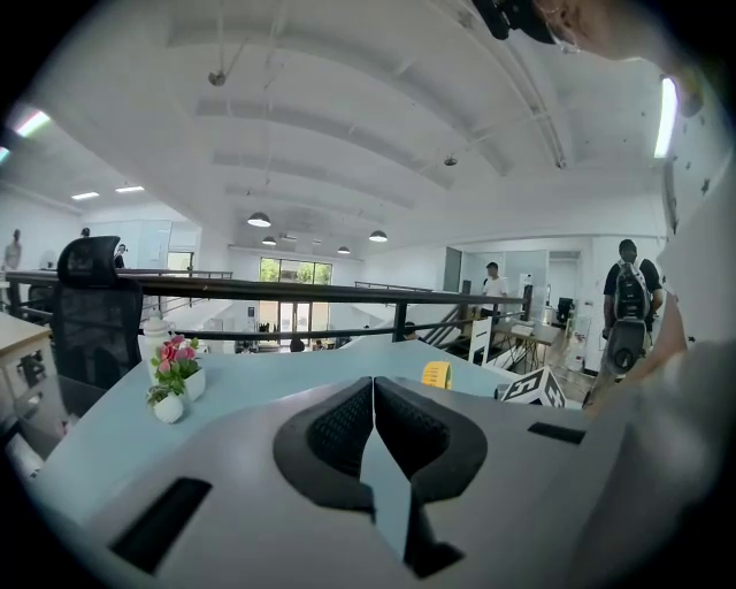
**Question:** What's the depth to the fan at pixel x=435, y=374?
**Answer:** 0.23 m

**Question:** What's the depth to the spot at x=374, y=220?
**Answer:** 5.79 m

**Question:** What's the depth to the spot at x=435, y=157?
**Answer:** 2.93 m

**Question:** What's the depth to the spot at x=385, y=357?
**Answer:** 0.71 m

**Question:** What's the depth to the spot at x=345, y=152?
**Answer:** 3.03 m

**Question:** What's the depth to the spot at x=408, y=299?
**Answer:** 1.02 m

